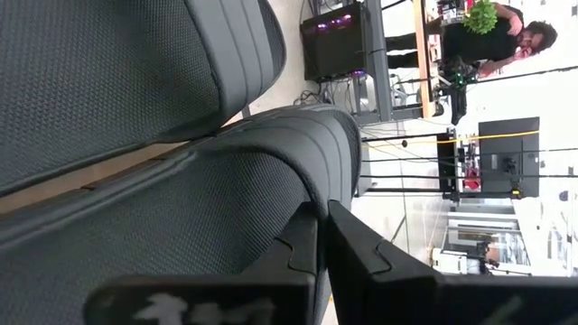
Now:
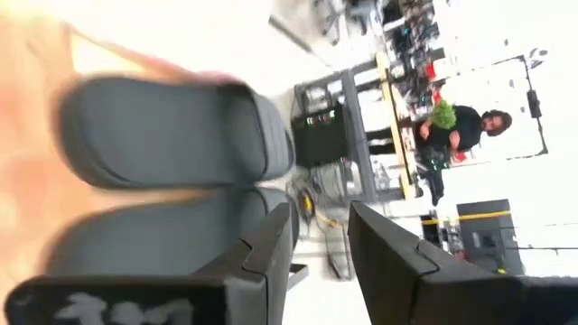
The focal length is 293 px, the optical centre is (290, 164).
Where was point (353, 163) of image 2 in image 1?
[368, 77]
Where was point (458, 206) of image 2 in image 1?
[480, 124]
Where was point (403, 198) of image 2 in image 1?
[420, 116]
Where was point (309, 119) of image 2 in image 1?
[320, 25]
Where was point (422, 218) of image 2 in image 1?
[438, 137]
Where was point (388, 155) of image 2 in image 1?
[409, 68]
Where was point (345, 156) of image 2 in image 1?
[360, 69]
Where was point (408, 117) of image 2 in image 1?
[438, 20]
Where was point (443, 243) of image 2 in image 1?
[458, 164]
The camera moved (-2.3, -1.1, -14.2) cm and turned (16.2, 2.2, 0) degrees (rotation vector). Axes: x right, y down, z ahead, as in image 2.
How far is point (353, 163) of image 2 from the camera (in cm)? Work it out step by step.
Match in image 1: (368, 77)
Lens distortion: small
Corrected for the turn = (368, 77) rotated by (-16.2, -2.2, 0) degrees = (353, 163)
Disparity in x = 353 − 353 = 0 px, too small to triangulate
Estimated depth ≈ 245.2 cm
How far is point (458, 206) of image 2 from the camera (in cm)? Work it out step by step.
Match in image 1: (480, 124)
Lens distortion: small
Corrected for the turn = (480, 124) rotated by (-16.2, -2.2, 0) degrees = (465, 207)
Disparity in x = 465 − 458 = 7 px, too small to triangulate
Estimated depth ≈ 244.3 cm
